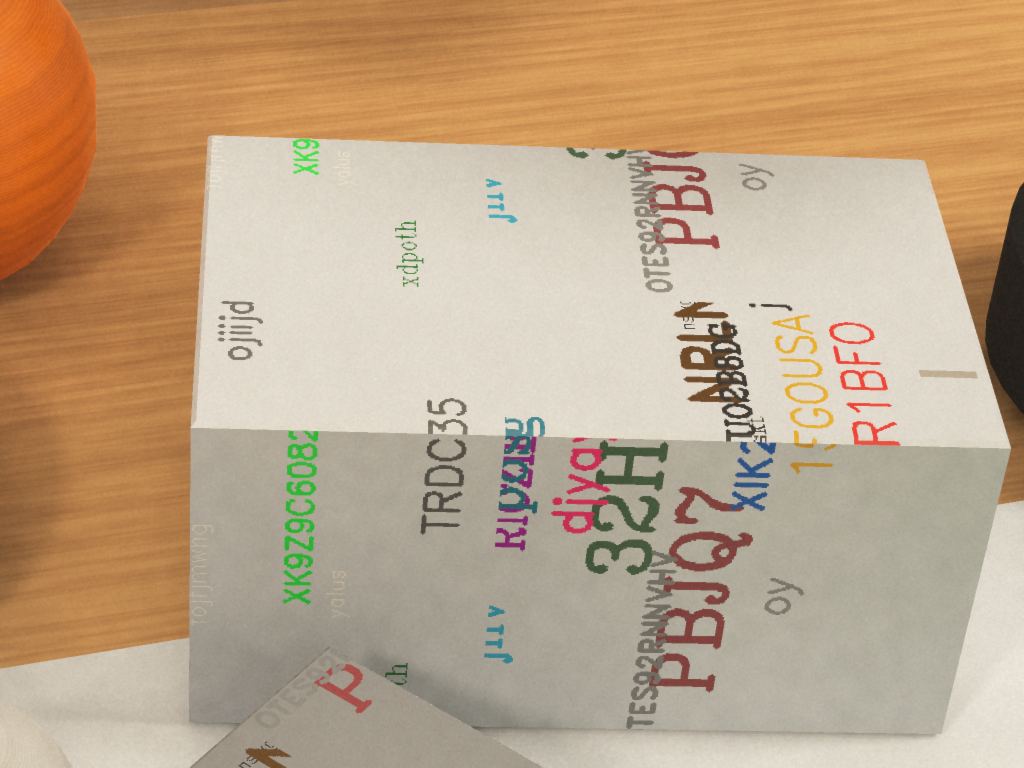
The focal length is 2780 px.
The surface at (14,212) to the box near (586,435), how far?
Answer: Straight line: 5.6 inches.
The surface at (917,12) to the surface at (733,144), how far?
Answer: Straight line: 3.1 inches.
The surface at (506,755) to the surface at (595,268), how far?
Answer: Straight line: 3.4 inches.
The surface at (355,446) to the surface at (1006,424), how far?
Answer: Straight line: 6.6 inches.
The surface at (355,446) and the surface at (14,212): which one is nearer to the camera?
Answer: I'd say the surface at (355,446).
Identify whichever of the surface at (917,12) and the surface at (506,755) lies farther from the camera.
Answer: The surface at (917,12) is further away.
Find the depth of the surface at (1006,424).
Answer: It's 21.3 inches away.
